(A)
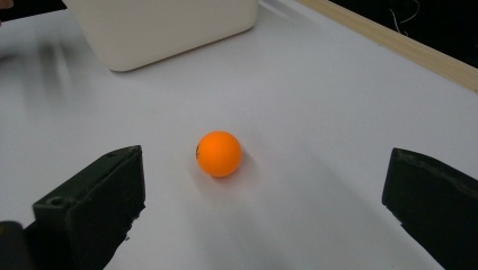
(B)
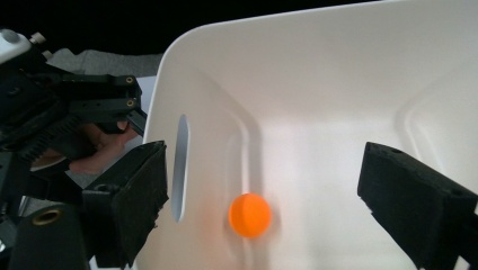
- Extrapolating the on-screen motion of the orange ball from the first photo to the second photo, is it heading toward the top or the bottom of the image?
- The bottom.
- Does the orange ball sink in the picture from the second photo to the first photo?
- No.
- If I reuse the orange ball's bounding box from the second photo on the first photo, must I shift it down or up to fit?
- Up.
